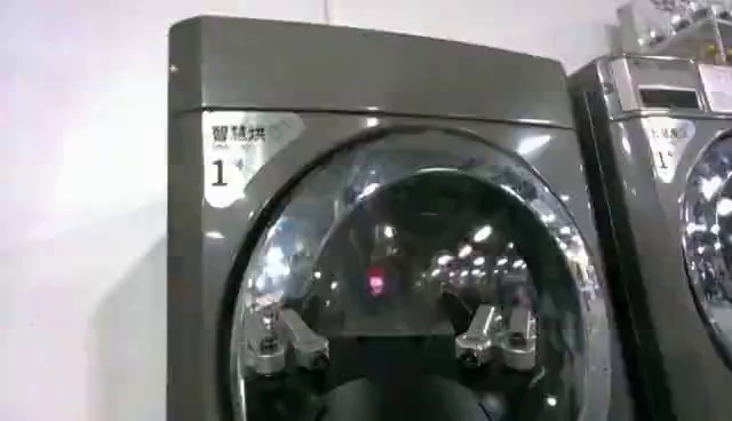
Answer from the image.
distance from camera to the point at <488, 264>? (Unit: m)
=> 0.566 m.
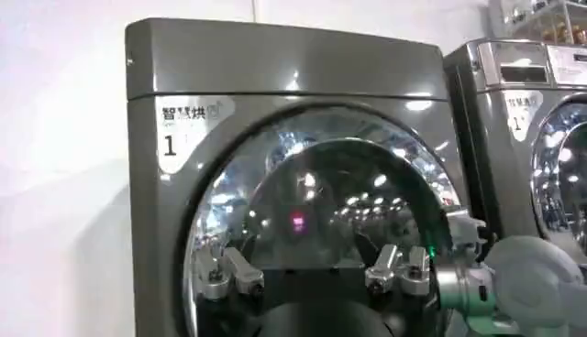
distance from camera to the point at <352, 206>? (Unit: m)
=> 0.575 m.
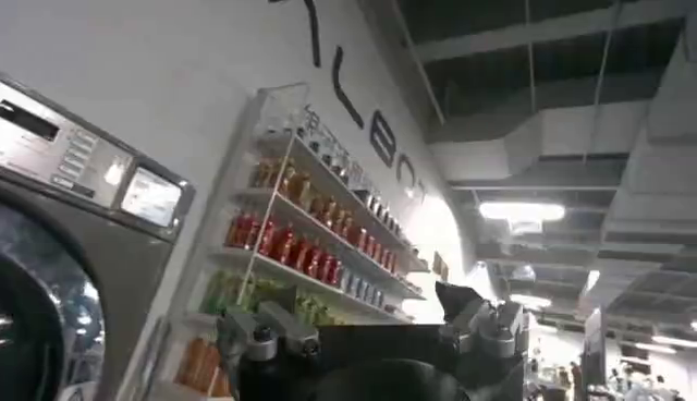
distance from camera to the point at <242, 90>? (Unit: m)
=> 2.027 m.
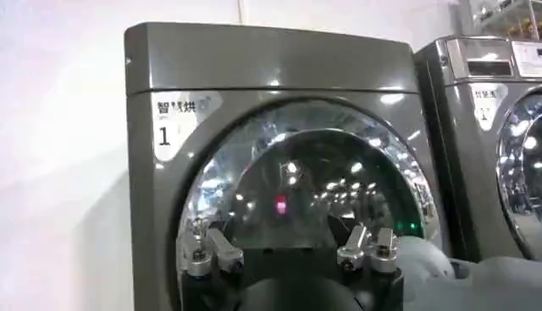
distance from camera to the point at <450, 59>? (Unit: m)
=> 0.726 m.
